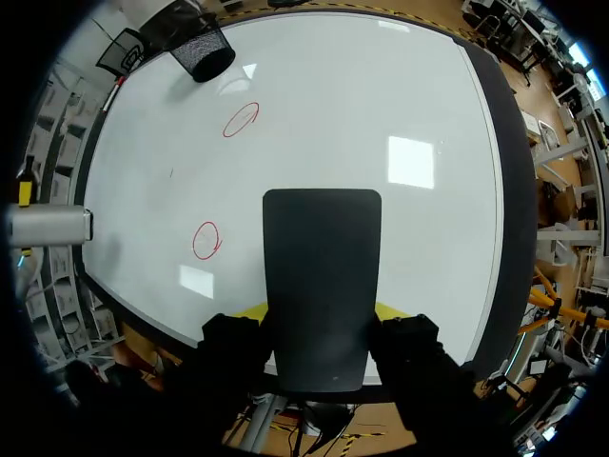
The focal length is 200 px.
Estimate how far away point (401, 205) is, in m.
0.19
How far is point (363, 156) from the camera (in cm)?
19.7
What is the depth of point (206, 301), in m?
0.21
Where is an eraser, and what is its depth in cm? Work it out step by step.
Position in the image: (323, 276)
Endpoints: (266, 290), (376, 290)
Span in the image = 376 - 266 = 110 px
Real span ~ 4.9 cm
Depth = focal length * real span / span in the image = 200 * 4.9 / 110 = 8.9 cm
